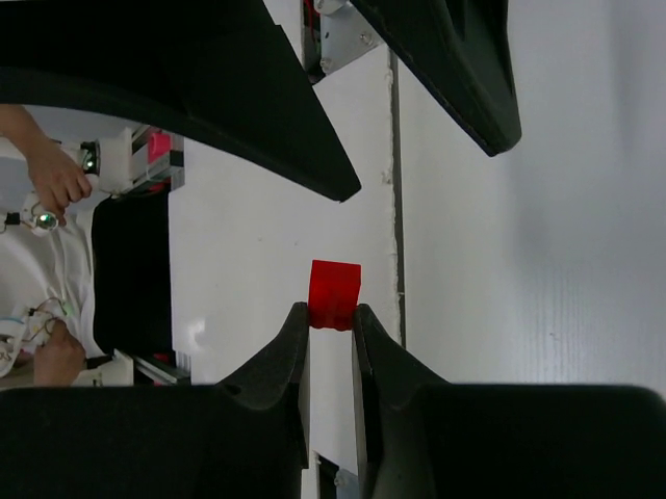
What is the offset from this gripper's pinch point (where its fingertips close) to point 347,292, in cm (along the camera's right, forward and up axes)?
(0.5, -2.0, 1.0)

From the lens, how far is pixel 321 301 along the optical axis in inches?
5.14

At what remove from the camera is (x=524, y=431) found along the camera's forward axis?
32 mm

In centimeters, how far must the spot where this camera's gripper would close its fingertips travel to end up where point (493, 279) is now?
18.5

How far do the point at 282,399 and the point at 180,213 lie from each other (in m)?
0.763

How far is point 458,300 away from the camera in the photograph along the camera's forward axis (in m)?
0.317

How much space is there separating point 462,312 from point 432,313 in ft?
0.095

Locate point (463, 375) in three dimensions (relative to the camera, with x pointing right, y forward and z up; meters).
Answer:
(0.095, 0.314, -0.094)

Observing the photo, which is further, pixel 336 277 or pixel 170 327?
pixel 170 327

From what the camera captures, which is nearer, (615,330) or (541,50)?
(615,330)

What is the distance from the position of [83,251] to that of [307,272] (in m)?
0.819

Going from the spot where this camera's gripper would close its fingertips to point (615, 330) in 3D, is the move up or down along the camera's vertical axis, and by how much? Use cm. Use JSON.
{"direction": "down", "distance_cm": 2.3}

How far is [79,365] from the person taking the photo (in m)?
0.961

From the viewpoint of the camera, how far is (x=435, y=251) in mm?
333

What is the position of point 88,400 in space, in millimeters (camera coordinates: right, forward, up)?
(-21, 33, -12)

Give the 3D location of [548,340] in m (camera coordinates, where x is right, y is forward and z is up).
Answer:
(0.136, 0.265, -0.056)

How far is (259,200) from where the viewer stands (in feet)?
1.765

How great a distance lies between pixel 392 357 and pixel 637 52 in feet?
0.799

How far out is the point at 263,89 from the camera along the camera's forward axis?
130mm

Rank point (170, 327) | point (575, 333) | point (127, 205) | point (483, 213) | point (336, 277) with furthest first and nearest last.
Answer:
1. point (127, 205)
2. point (170, 327)
3. point (483, 213)
4. point (575, 333)
5. point (336, 277)

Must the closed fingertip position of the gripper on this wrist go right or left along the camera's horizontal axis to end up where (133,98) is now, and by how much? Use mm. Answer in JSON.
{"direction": "left", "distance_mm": 49}

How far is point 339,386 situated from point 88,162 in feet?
2.751

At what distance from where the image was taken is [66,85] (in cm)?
9.4

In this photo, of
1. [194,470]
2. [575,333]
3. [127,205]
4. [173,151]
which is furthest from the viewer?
[127,205]

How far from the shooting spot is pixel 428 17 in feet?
0.248

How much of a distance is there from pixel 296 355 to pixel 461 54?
0.075m
